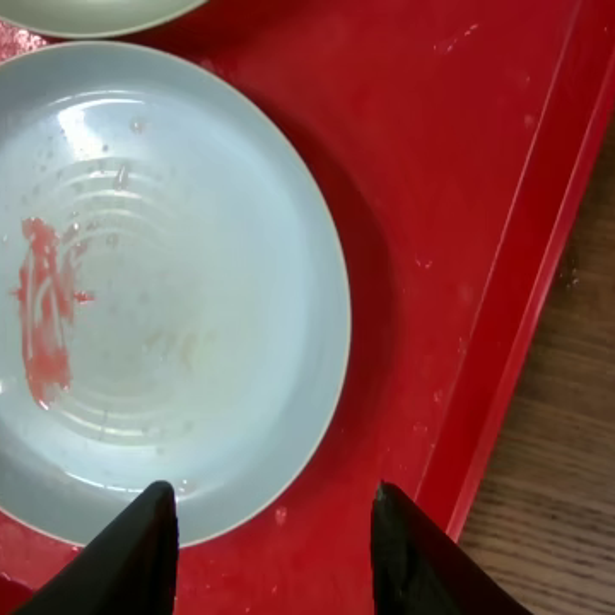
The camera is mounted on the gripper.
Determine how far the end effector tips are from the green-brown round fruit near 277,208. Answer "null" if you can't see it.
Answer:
null
